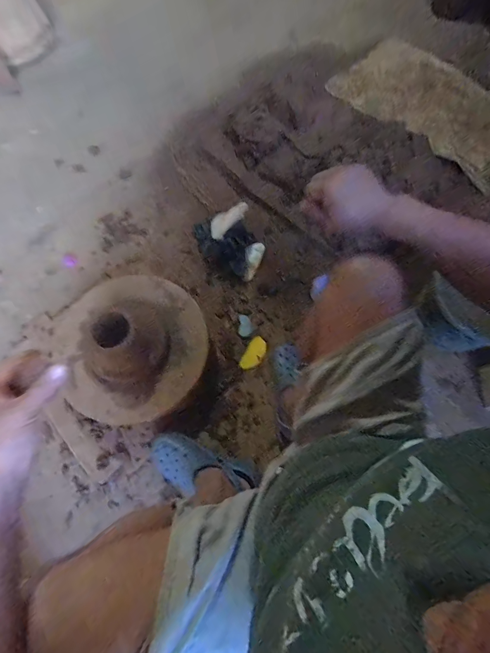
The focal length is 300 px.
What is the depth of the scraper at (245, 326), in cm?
92.1
